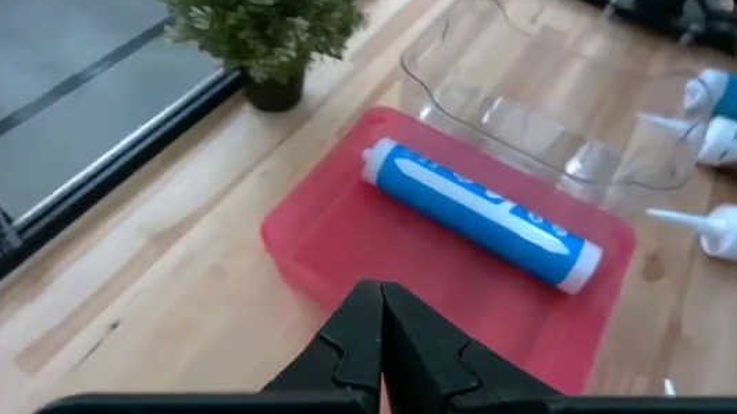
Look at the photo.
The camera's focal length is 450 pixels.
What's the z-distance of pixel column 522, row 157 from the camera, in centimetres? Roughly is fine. 51 cm.
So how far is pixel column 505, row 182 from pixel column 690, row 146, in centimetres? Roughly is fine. 29 cm.
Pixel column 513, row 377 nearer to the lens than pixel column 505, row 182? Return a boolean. True
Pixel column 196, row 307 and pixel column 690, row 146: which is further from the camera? Pixel column 690, row 146.
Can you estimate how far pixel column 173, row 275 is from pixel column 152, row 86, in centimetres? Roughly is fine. 159 cm.
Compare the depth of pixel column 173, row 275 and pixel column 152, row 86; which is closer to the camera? Pixel column 173, row 275.
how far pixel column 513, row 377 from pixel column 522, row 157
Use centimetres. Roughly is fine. 48 cm.
